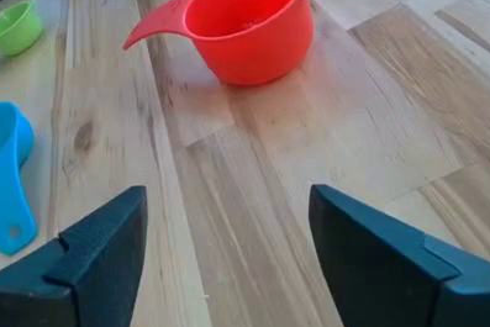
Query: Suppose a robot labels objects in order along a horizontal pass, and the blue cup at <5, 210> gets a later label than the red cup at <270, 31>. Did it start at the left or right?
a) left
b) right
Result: b
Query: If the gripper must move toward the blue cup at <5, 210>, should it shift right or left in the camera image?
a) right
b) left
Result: b
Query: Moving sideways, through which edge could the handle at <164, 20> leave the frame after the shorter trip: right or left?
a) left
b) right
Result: a
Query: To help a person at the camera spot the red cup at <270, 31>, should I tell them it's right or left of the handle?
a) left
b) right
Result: b
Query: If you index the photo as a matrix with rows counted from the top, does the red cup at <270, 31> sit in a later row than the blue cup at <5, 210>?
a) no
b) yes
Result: a
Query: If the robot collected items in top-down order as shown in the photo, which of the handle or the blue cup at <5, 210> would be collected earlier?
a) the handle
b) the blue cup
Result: a
